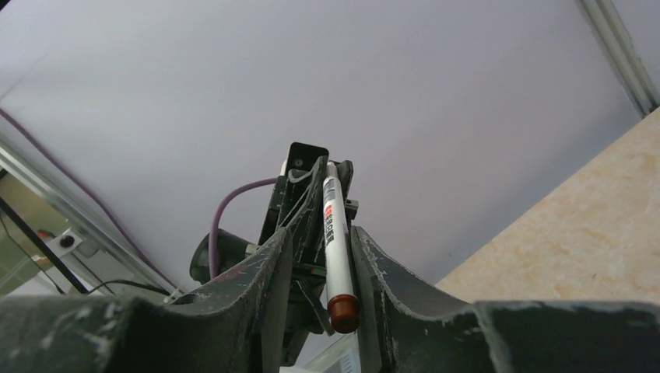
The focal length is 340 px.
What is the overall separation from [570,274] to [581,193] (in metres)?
0.193

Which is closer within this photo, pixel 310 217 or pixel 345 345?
pixel 310 217

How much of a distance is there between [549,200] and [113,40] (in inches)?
34.83

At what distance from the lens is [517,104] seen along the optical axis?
687mm

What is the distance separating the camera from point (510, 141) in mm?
707

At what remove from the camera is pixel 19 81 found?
60.5 centimetres

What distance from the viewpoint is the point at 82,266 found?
0.666 meters

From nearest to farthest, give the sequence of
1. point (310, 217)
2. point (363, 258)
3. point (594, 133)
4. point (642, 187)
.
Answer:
1. point (363, 258)
2. point (310, 217)
3. point (642, 187)
4. point (594, 133)

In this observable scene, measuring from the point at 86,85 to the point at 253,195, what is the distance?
14.39 inches

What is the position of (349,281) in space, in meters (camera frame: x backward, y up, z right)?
(-0.111, -0.031, 0.006)

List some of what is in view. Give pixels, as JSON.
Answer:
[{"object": "marker", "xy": [331, 225]}]

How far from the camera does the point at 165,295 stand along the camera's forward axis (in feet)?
2.349

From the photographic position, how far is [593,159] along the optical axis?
0.674m

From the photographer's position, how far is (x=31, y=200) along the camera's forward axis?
66.8cm

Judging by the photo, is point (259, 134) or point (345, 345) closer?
point (259, 134)

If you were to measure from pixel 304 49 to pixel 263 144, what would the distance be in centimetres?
19.6

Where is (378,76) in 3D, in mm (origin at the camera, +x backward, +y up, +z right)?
(-650, 217, 94)

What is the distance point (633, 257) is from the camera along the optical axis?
0.481 meters
